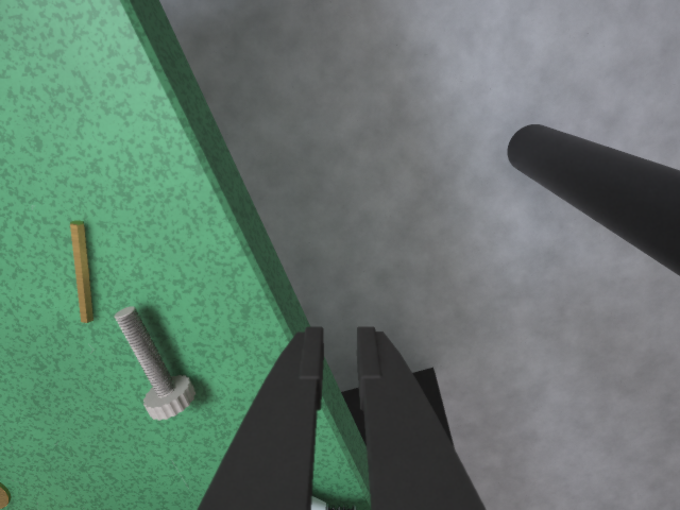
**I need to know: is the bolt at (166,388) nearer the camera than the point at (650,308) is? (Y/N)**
Y

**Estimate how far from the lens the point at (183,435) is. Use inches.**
Its depth is about 7.9 inches.

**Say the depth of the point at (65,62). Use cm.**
Somewhere near 13.8 centimetres.

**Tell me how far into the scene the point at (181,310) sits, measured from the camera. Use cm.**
17.4 centimetres, roughly.

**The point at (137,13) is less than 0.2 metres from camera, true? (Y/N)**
Y

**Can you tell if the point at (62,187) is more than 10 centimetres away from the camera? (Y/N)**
Y

